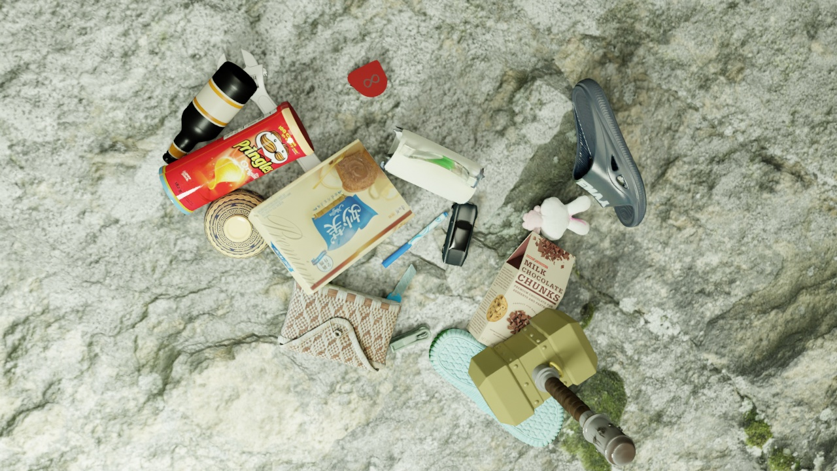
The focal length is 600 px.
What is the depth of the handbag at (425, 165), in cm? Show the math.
Endpoints: (390, 147), (476, 187)
Physical size ≈ 14.6 cm
Apparent size = √((476 - 390)² + (187 - 147)²) = 95 px
Distance from the camera = focal length · physical size / apparent size = 600 · 14.6 / 95 = 92.2 cm
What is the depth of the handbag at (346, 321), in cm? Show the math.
Endpoints: (287, 311), (391, 338)
Physical size ≈ 17.9 cm
Apparent size = √((391 - 287)² + (338 - 311)²) = 107 px
Distance from the camera = focal length · physical size / apparent size = 600 · 17.9 / 107 = 100.4 cm
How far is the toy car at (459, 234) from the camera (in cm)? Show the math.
Endpoints: (467, 203), (452, 265)
Physical size ≈ 10.9 cm
Apparent size = √((467 - 452)² + (265 - 203)²) = 64 px
Distance from the camera = focal length · physical size / apparent size = 600 · 10.9 / 64 = 102.2 cm
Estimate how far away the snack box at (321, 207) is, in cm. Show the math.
Endpoints: (279, 251), (385, 173)
Physical size ≈ 20.4 cm
Apparent size = √((385 - 279)² + (251 - 173)²) = 132 px
Distance from the camera = focal length · physical size / apparent size = 600 · 20.4 / 132 = 92.7 cm
